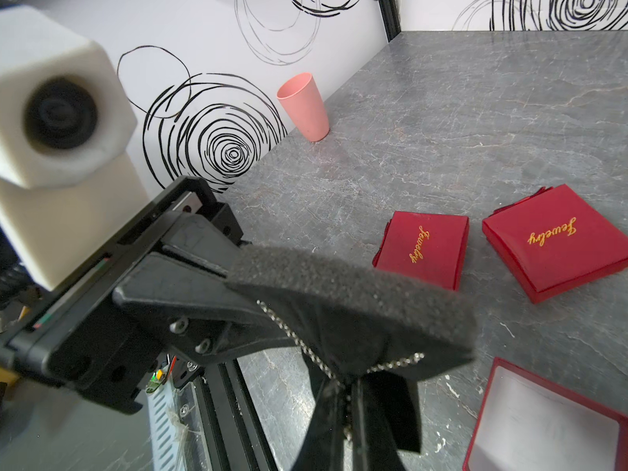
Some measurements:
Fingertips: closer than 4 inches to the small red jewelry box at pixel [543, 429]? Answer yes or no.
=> No
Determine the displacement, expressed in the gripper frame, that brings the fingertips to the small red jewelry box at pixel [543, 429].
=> Right: 6.0 inches, down: 5.1 inches, forward: 2.3 inches
